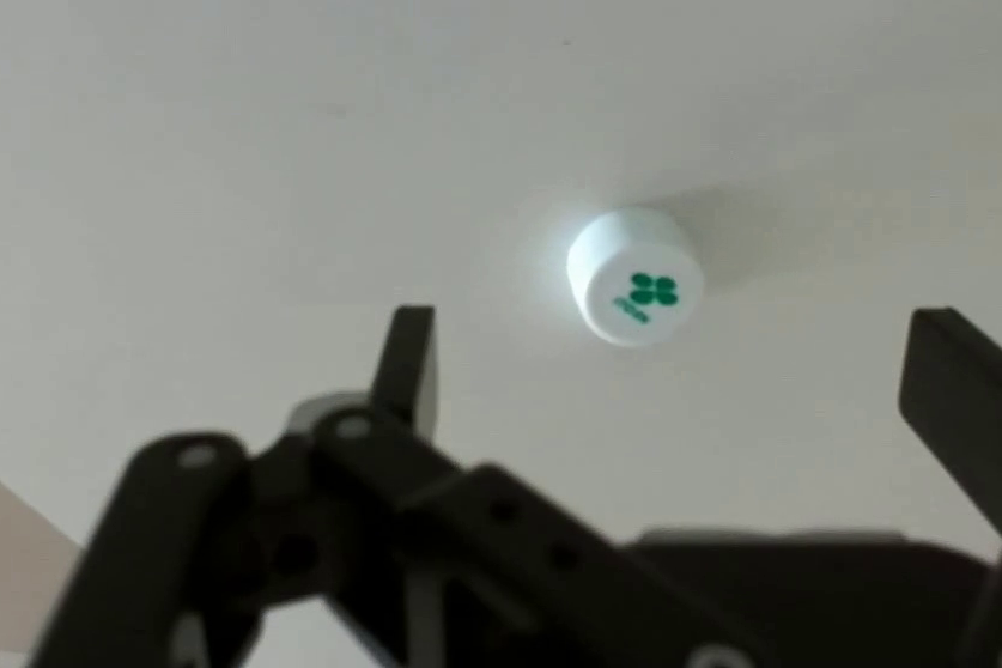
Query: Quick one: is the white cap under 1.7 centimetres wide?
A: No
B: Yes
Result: A
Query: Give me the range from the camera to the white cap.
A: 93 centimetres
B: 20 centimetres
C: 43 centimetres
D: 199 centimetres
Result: B
